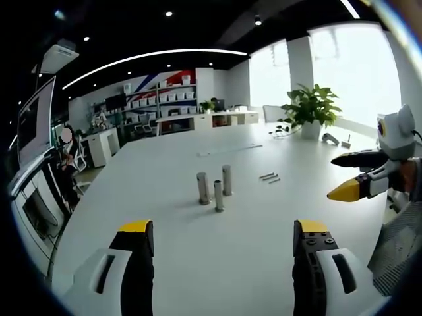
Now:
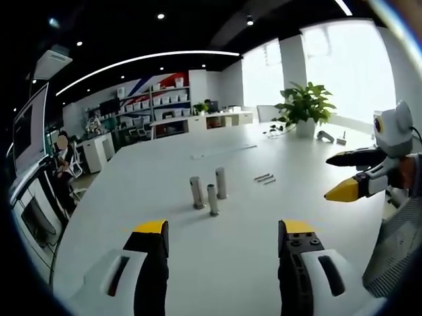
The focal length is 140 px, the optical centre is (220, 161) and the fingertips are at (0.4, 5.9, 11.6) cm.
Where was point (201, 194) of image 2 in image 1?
[207, 190]
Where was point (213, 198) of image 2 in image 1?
[219, 194]
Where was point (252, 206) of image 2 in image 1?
[257, 203]
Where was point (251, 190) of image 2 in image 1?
[256, 188]
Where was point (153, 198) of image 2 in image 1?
[158, 193]
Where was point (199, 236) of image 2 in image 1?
[204, 231]
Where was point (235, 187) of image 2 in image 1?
[240, 185]
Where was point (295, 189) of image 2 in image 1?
[299, 188]
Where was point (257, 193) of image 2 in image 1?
[262, 192]
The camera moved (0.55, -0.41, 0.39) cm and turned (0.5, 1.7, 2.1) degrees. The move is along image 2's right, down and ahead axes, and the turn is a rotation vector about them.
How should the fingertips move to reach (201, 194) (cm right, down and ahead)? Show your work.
Match in image 1: (207, 190)
Lens distortion: small
Without the rotation = (207, 190) rotated by (-0.5, -1.7, -2.1) degrees = (204, 192)
Disparity in x = 204 - 201 = 3 px, too small to triangulate
Depth ~ 26.2 cm
Right of the camera ~ -3.6 cm
Down from the camera ~ 6.4 cm
From the fingertips = (right, down, depth) - fingertips = (-3.6, 6.4, 26.2) - (0.4, 5.9, 11.6) = (-4.0, 0.5, 14.6) cm
Between the fingers? no
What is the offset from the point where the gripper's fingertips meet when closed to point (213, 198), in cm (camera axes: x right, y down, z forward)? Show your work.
Match in image 1: (219, 194)
Lens distortion: small
Without the rotation = (219, 194) rotated by (-0.5, -1.7, -2.1) degrees = (216, 195)
Disparity in x = 216 - 213 = 3 px, too small to triangulate
Depth ~ 23.9 cm
Right of the camera ~ -1.2 cm
Down from the camera ~ 6.5 cm
From the fingertips = (right, down, depth) - fingertips = (-1.2, 6.5, 23.9) - (0.4, 5.9, 11.6) = (-1.6, 0.6, 12.3) cm
Between the fingers? no
